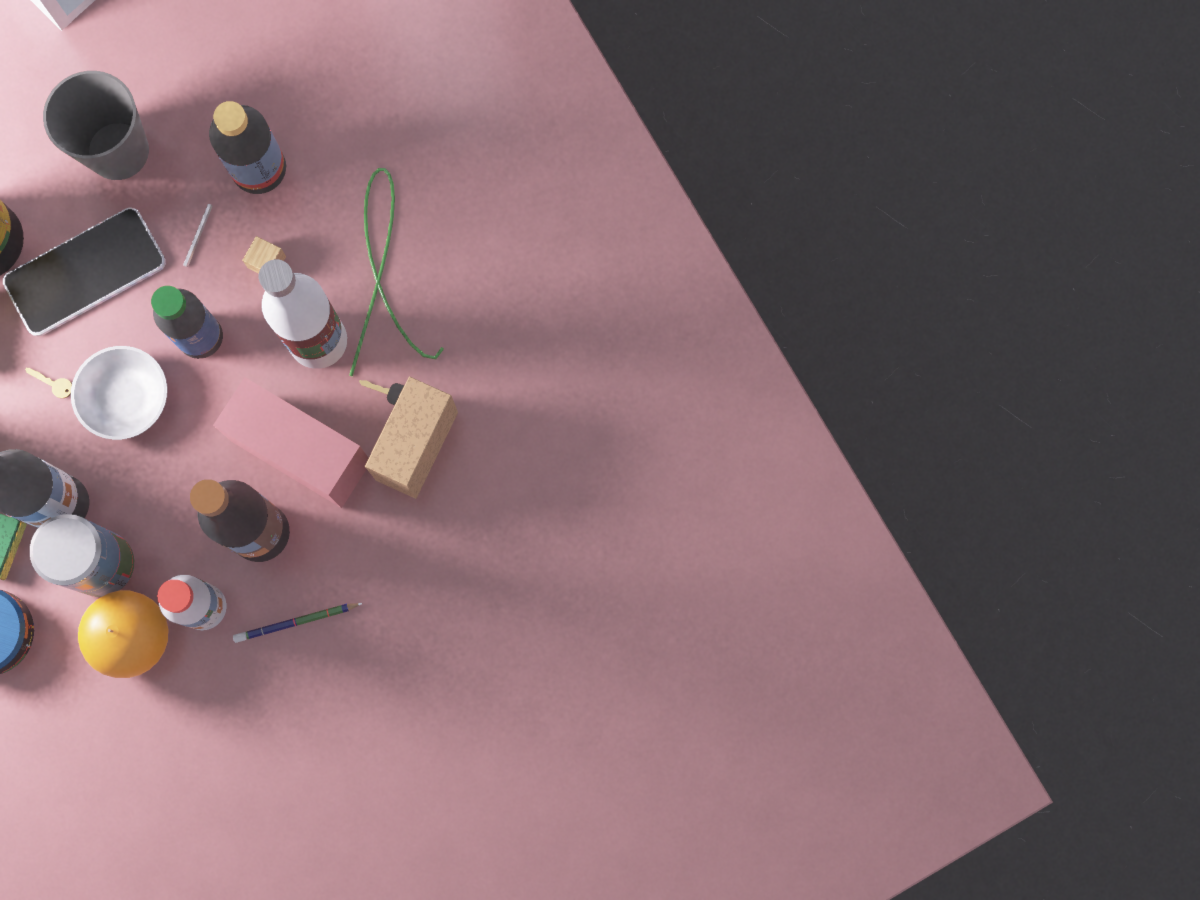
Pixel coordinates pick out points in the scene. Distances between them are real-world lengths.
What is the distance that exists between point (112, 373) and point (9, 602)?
0.249 metres

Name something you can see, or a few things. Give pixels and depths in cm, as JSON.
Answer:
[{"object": "bottle", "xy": [240, 519], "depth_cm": 150.6}]

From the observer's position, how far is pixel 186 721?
163.9cm

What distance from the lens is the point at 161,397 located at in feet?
5.515

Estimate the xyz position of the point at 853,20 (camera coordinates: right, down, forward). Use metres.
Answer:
(0.383, -0.649, 2.531)

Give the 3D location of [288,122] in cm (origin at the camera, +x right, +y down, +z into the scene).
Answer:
(-32.5, -34.2, 175.1)

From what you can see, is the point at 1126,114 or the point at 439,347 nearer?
the point at 439,347

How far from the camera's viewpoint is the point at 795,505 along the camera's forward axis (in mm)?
1679

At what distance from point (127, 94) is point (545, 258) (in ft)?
1.458

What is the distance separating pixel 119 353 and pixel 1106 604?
4.652 feet

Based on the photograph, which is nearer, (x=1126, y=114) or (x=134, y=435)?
(x=134, y=435)

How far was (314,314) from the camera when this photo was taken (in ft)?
5.113

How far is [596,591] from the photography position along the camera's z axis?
1.663m

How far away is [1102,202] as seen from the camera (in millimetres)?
2480

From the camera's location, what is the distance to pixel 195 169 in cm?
174.1

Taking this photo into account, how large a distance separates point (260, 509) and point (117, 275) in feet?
1.132

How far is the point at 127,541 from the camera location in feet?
5.481
